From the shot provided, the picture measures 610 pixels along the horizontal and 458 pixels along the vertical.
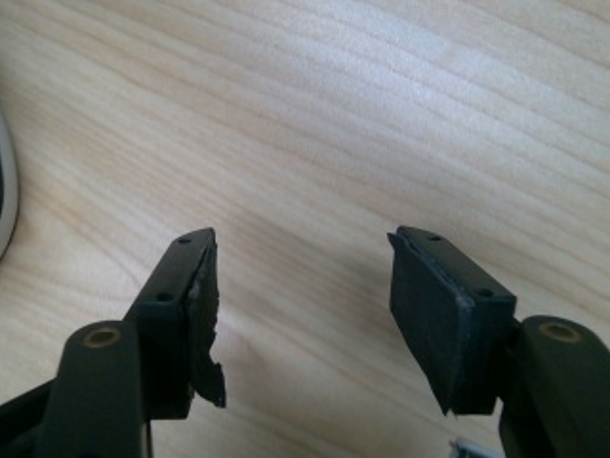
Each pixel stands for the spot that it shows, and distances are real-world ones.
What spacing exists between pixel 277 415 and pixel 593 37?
0.140 meters

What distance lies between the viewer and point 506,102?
0.398 feet

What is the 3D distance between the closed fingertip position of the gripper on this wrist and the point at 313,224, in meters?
0.011

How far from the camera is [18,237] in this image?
11.8cm

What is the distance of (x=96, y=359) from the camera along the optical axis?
58mm

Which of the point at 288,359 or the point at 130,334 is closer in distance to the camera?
the point at 130,334

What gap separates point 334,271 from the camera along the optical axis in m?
0.121

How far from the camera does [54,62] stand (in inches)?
4.63

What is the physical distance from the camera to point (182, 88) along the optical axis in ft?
0.390

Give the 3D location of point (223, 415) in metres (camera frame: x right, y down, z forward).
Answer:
(-0.024, 0.055, 0.120)

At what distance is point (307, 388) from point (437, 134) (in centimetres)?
8.2

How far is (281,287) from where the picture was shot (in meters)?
0.120

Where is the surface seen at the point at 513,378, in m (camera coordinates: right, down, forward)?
(0.033, 0.024, 0.069)

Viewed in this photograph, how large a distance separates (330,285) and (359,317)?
12 mm

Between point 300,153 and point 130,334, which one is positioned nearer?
point 130,334

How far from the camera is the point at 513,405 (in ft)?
0.226

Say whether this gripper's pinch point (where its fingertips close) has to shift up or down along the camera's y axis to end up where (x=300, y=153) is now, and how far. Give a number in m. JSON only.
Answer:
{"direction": "up", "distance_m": 0.028}

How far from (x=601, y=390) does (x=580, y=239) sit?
0.255 ft

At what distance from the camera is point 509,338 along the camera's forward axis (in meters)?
0.071

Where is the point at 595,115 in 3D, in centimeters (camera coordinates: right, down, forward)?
(8.1, -3.2, 12.2)

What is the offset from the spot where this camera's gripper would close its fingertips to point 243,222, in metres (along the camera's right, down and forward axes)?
(-0.018, -0.008, 0.007)

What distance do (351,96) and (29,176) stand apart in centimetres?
9.9

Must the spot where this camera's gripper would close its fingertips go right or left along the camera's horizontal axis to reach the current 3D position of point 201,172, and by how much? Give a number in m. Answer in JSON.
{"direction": "left", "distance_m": 0.030}

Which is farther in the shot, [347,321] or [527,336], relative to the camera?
[347,321]

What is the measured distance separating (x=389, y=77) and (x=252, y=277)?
0.070 meters
